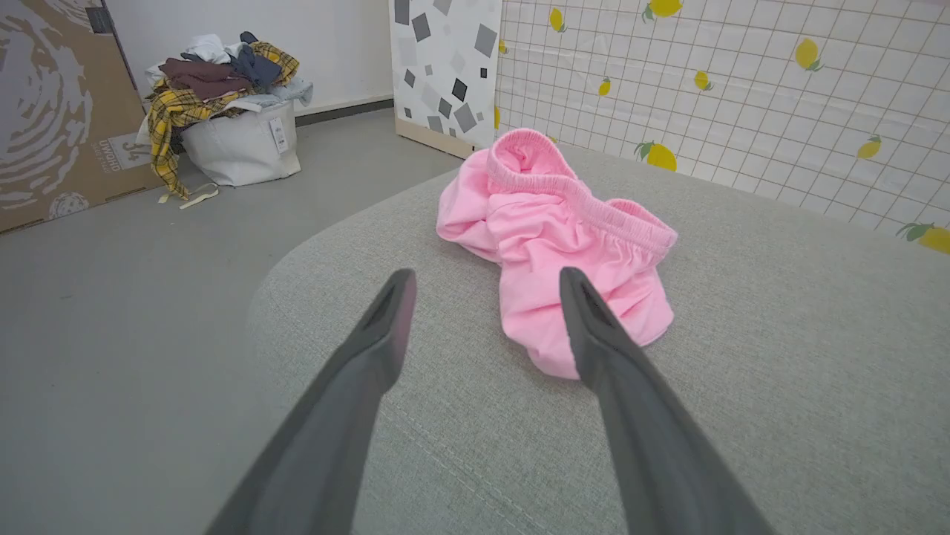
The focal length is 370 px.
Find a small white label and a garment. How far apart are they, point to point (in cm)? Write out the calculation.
Small white label: pixel (275, 121), depth ≈ 107.1 cm
Garment: pixel (522, 214), depth ≈ 26.0 cm
Gap across the image ≈ 71.5 cm
Depth gap = 107.1 − 26.0 = 81.1 cm
Distance = √(gap across the image² + depth gap²) = √(71.5² + 81.1²) = 108.1 cm
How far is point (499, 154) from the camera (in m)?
0.285
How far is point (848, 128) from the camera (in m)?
0.655
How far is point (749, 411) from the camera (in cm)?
20.4
